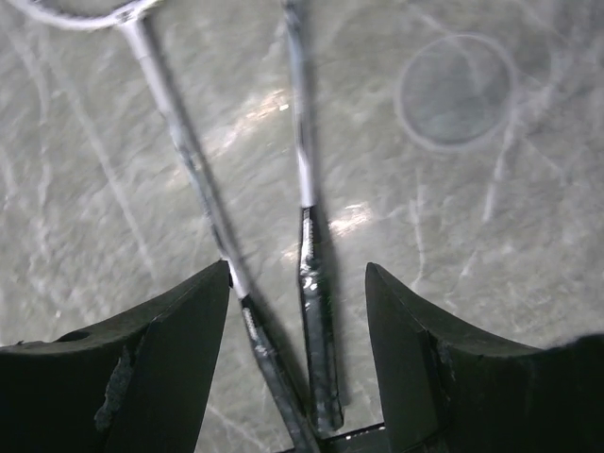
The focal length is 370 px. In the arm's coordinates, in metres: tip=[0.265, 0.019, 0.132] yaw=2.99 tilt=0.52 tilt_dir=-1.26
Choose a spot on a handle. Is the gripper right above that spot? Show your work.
Handle: at (313, 282)
Spot straight below the gripper: (346, 182)
Offset right in the picture ~ -0.018 m
Offset up in the picture ~ -0.070 m
Picture right, in the arm's axes = (cos(yaw), sin(yaw)) = (cos(2.99), sin(2.99)) = (-0.989, 0.151)
Picture up, in the arm's axes = (-sin(yaw), cos(yaw)) = (-0.151, -0.989)
Move = offset right * picture right + offset up * picture up = -0.018 * (-0.989, 0.151) + (-0.070) * (-0.151, -0.989) = (0.028, 0.067) m
Target = tip + move = (0.265, 0.019) + (0.028, 0.067) = (0.293, 0.086) m
Distance to move = sqrt(0.028**2 + 0.067**2) = 0.073 m
Lined up (within 0.02 m)? 0.073 >= 0.02, so no
